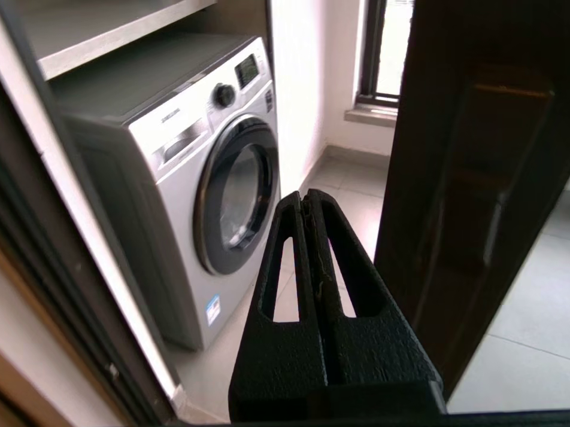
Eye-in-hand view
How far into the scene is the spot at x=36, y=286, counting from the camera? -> approx. 25.0 inches
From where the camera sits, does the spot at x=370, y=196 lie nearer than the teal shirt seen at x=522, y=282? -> This photo doesn't show any teal shirt.
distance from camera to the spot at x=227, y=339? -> approx. 53.9 inches
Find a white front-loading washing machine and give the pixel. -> x=201, y=178
